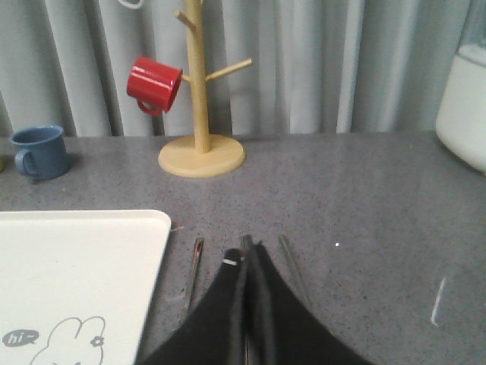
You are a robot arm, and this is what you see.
Input: Tell me how much farther the gripper must advance to line up with the white plate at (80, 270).
Output: approximately 24.9 centimeters
Input: Does aligning the hand with the white plate involve moving right? (Y/N)
Output: N
